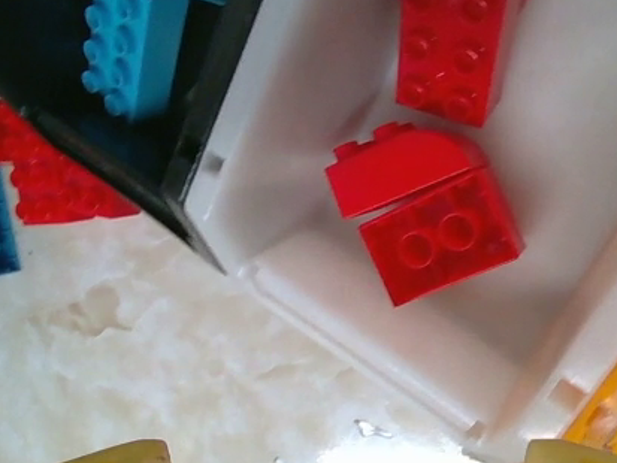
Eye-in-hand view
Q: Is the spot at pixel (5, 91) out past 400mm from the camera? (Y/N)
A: N
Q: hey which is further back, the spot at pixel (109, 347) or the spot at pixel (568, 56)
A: the spot at pixel (109, 347)
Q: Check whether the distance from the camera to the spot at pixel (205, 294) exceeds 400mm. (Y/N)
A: N
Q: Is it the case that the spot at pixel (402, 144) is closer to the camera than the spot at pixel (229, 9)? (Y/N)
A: N
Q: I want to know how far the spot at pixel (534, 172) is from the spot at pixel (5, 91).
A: 208mm
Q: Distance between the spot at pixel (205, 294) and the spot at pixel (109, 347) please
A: 76mm
